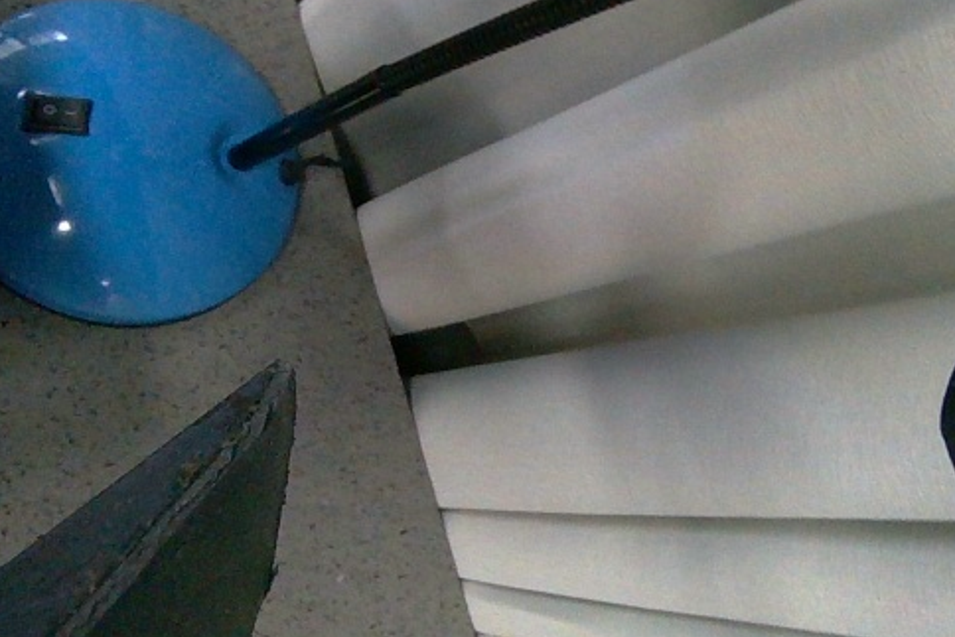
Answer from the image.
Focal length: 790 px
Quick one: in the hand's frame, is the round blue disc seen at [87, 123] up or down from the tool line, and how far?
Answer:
0.049 meters down.
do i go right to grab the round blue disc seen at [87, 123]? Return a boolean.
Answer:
False
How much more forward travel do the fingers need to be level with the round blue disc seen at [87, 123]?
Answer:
About 0.197 meters.
